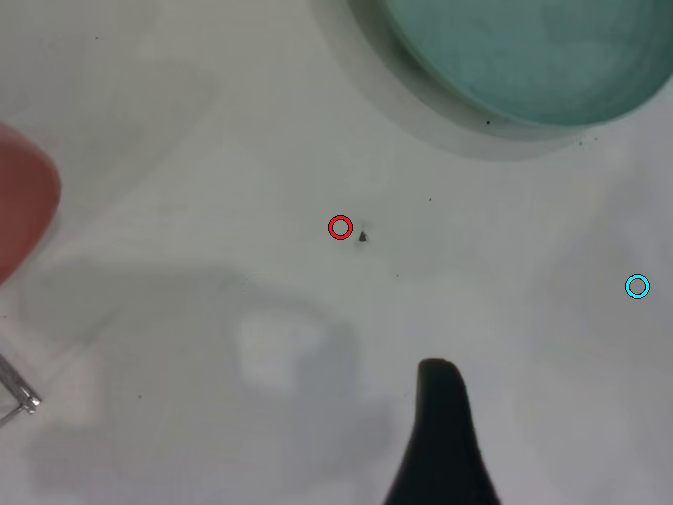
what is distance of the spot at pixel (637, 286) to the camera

35.5 cm

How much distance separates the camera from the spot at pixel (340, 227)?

30.2 cm

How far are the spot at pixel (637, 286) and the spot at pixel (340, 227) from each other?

17.3 cm

